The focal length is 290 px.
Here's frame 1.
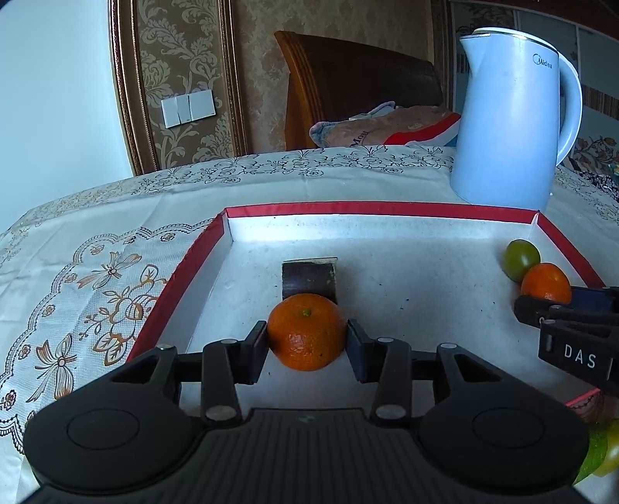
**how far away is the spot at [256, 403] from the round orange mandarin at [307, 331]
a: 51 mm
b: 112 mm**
a

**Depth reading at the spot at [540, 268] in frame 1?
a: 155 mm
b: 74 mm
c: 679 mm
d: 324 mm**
a

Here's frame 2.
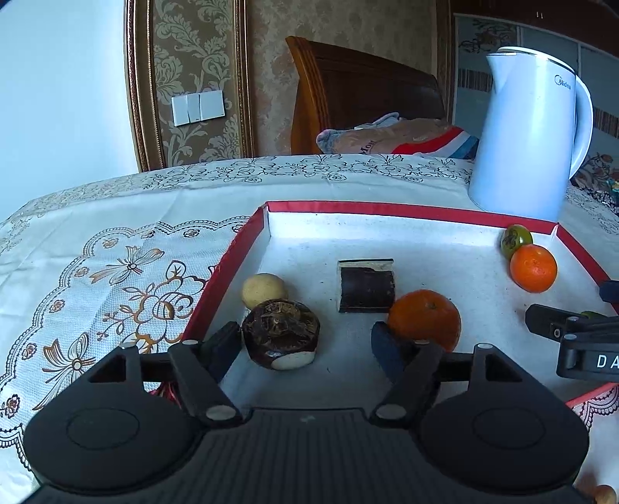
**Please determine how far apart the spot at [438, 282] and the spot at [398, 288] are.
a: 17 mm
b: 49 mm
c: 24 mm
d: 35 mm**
d

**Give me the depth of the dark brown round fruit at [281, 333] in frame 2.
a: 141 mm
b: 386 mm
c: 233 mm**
a

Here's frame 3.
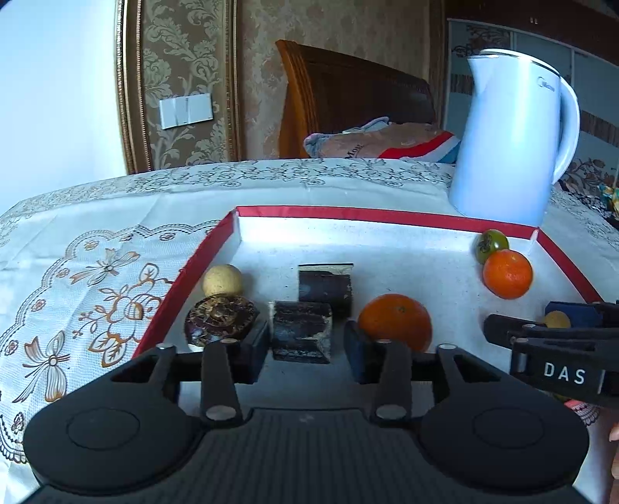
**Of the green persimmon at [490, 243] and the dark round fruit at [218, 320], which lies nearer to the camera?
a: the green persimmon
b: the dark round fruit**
b

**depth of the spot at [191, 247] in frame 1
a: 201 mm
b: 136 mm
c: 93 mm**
a

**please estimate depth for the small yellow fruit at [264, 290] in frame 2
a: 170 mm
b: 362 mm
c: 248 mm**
a

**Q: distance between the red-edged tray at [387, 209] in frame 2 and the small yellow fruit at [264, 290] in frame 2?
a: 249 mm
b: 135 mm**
b

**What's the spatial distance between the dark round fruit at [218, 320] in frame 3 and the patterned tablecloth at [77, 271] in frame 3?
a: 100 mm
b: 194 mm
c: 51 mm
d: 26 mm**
b

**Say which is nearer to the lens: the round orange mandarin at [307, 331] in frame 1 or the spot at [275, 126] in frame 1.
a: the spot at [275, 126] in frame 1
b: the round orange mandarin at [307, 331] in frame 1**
b

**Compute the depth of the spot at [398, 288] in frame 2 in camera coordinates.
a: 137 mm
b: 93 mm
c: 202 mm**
c

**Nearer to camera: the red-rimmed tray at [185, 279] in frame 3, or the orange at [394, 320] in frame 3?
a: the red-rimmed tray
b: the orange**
b

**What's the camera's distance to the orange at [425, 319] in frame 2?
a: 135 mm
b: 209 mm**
a

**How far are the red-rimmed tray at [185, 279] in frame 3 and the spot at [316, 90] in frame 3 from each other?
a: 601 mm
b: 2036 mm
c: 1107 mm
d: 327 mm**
c

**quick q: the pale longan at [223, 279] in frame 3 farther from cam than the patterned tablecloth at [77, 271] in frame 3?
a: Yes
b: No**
b

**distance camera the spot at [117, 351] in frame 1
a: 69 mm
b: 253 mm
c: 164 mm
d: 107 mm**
c

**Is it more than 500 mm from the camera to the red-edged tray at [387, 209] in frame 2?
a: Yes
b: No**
b

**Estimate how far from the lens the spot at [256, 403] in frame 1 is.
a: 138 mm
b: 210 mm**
a

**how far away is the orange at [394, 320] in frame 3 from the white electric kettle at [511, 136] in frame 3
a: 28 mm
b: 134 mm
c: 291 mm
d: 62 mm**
c

